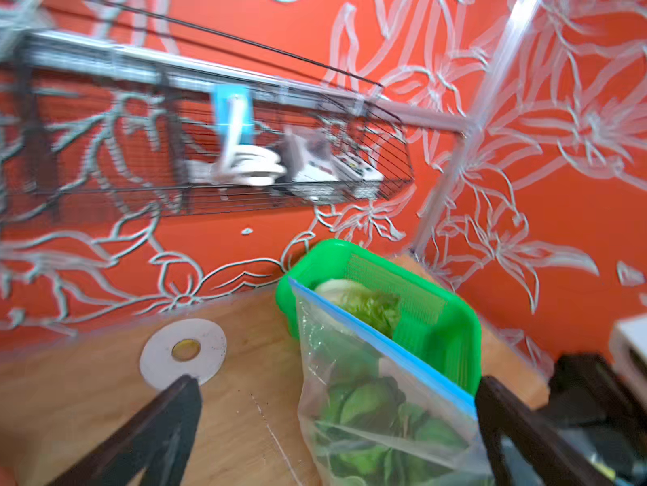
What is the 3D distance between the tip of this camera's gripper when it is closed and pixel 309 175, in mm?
311

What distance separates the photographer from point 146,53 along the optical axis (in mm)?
313

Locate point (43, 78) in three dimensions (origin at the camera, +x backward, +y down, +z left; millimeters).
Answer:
(-301, -161, 293)

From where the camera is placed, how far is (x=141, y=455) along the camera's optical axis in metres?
0.074

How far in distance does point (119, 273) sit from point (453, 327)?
2.077 ft

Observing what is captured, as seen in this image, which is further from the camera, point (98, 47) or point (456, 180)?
point (456, 180)

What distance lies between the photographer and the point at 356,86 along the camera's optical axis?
19.33 inches

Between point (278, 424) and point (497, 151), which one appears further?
point (497, 151)

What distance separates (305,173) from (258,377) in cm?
32.3

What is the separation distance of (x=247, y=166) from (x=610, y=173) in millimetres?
692

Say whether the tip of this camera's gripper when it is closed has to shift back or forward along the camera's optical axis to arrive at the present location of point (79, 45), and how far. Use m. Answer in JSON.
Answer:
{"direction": "forward", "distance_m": 0.189}

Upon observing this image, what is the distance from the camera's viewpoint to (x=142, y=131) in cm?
37.2

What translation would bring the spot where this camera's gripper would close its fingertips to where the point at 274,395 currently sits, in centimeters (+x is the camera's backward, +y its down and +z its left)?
(-35.3, 18.0, 8.4)

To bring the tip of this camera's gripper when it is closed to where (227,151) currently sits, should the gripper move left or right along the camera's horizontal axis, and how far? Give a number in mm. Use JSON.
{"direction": "left", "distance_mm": 94}

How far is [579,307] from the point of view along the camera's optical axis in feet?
1.899

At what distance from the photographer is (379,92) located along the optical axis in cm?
52.6

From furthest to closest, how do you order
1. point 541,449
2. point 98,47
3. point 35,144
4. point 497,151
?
point 497,151 > point 35,144 > point 98,47 > point 541,449

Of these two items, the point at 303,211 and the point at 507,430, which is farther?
the point at 303,211

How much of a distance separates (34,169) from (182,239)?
0.194m

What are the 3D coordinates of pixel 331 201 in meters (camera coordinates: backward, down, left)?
(-0.412, -0.060, -0.014)

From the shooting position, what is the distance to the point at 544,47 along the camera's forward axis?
56.2cm

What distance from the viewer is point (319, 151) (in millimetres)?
401

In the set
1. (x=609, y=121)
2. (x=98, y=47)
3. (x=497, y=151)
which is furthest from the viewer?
(x=497, y=151)

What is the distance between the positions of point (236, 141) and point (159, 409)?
216 mm

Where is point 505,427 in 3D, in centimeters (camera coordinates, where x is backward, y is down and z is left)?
(-7.7, 5.0, -5.3)

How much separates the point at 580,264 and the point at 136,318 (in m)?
0.912

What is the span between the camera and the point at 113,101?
1.117 ft
